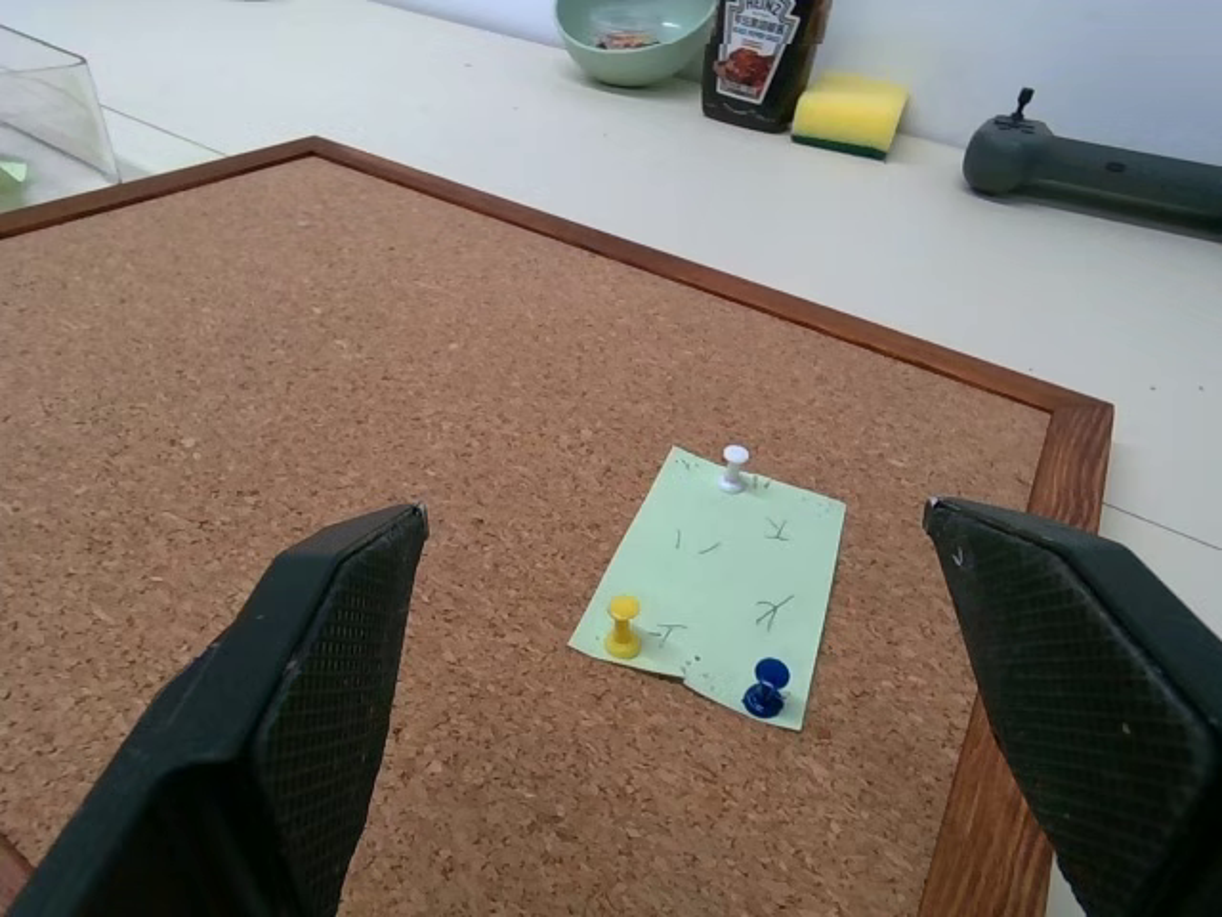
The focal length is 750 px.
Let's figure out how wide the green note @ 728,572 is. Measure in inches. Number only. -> 2
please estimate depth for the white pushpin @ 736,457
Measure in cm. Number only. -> 20
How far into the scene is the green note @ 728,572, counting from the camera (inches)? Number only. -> 7
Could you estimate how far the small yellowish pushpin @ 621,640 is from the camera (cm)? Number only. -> 16
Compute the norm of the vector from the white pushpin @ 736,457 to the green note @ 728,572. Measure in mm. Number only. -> 33
